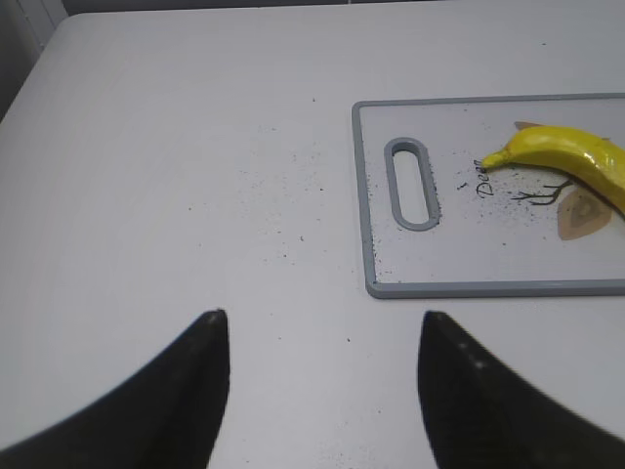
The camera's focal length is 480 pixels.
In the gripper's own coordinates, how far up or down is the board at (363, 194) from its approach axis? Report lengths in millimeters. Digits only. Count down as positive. 56
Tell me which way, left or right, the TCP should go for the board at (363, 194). right
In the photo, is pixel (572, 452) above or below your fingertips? below
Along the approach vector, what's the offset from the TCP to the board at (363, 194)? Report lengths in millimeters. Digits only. 306
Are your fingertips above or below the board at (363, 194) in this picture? below
